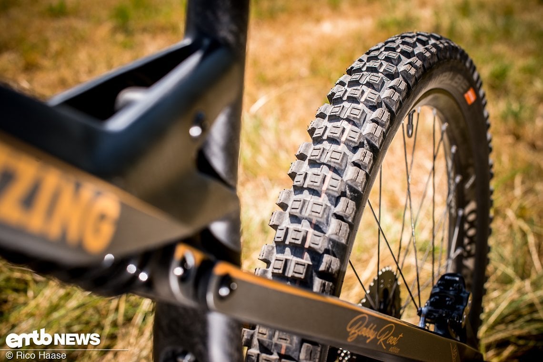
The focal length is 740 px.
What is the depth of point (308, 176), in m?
0.788
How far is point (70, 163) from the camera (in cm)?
56.9
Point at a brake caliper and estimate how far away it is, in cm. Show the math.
Pixel: (448, 307)
Edge pixels: (445, 336), (452, 273)
Apparent size = sqrt((452 - 445)^2 + (336 - 273)^2) = 63 px
Real size: about 8.4 cm
Depth = focal length * real size / apparent size = 740 * 8.4 / 63 = 98.7 cm
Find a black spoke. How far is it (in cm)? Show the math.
Pixel: (410, 201)
Edge pixels: (411, 116), (419, 305)
Apparent size = sqrt((419 - 411)^2 + (305 - 116)^2) = 189 px
Real size: about 25.8 cm
Depth = focal length * real size / apparent size = 740 * 25.8 / 189 = 101.0 cm
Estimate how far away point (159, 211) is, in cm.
60.9
